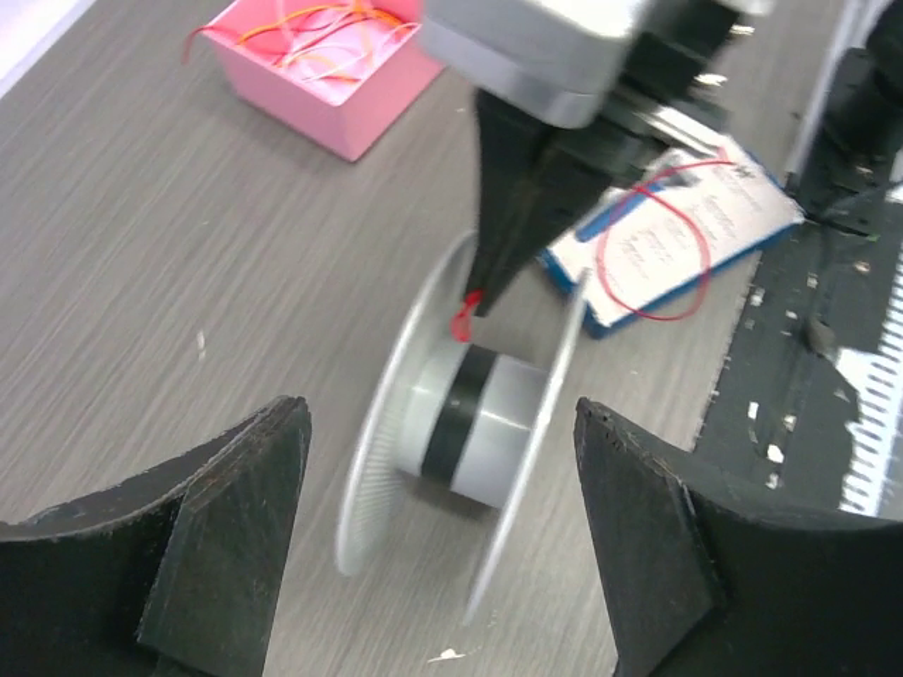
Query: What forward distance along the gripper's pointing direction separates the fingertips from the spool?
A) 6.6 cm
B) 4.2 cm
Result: A)
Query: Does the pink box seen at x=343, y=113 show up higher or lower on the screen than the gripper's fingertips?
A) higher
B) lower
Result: A)
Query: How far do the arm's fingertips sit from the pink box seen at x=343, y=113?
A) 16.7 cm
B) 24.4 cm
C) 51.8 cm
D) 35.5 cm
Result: D)
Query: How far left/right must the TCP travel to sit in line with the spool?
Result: 0.7 cm right
